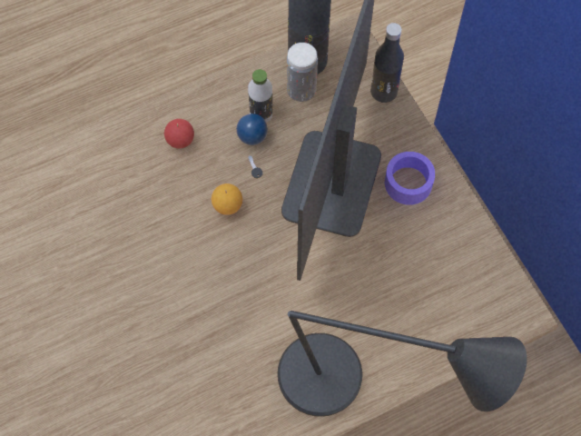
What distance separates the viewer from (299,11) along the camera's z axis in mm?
2074

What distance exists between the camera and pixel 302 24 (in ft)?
6.925

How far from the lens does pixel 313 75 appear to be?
217.6 cm

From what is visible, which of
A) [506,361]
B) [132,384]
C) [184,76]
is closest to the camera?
[506,361]

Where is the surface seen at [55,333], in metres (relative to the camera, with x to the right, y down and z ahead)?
(-0.461, 0.227, 2.033)

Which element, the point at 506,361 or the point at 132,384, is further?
the point at 132,384

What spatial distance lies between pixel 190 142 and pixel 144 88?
1042mm

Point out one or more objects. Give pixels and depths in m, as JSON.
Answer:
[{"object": "bottle", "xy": [388, 66], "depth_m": 2.129}]

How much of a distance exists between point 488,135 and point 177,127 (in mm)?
985

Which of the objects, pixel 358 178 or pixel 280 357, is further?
pixel 358 178

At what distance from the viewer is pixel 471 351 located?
161.3cm

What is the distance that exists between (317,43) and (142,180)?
0.466m

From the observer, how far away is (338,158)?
200.7 cm

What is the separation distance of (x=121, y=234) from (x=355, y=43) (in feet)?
2.097

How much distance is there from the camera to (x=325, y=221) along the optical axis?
6.974ft

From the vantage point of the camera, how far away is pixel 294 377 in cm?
197.9

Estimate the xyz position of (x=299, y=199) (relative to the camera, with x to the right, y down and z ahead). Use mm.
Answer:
(18, -39, 2146)

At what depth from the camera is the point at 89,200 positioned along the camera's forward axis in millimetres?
2155
